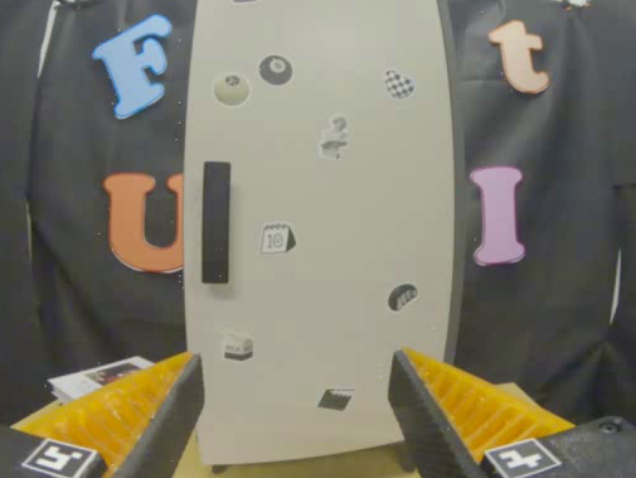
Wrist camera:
The distance from the camera to the point at (595, 231) is 102.6 centimeters.
The point at (66, 310) and the point at (503, 197) are 139.1 centimeters apart.
Measured from the camera, the point at (583, 322) is 104.8 centimeters away.
From the lens, the point at (503, 197) is about 107.2 centimeters away.
The z-distance from the camera to the point at (59, 77) is 101.3 centimeters.
In this image, the depth of the point at (569, 100) is roughly 100.3 centimeters.
